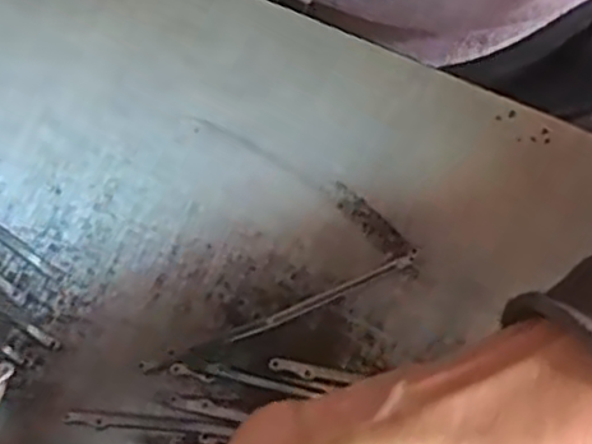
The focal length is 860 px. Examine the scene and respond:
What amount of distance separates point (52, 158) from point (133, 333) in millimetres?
68

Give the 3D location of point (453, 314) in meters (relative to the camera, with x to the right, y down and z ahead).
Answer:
(0.052, 0.031, 0.288)

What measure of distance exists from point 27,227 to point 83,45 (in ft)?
0.227

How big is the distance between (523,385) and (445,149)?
0.417ft

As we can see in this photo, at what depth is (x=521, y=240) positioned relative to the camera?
0.294 metres

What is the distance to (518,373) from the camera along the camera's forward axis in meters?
0.192

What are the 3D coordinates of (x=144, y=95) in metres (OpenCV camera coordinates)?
(-0.053, -0.045, 0.302)

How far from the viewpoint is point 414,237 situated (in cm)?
29.5

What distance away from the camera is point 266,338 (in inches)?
11.22

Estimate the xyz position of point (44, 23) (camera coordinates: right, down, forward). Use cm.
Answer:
(-9.1, -7.2, 30.9)

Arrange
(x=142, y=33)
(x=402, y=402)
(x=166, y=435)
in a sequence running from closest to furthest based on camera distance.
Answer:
(x=402, y=402) < (x=166, y=435) < (x=142, y=33)

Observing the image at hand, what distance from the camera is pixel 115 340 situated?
11.22 inches

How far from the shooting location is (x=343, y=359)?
0.934 ft

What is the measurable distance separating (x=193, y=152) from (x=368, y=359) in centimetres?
9.2

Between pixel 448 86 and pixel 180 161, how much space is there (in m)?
0.097

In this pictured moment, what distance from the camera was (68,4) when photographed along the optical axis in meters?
0.311

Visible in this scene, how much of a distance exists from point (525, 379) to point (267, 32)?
0.166m

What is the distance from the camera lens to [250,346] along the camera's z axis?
284mm

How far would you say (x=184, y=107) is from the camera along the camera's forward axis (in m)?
0.301

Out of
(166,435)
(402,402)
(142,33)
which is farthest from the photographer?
(142,33)

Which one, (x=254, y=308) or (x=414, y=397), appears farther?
(x=254, y=308)

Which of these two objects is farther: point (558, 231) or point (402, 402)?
point (558, 231)
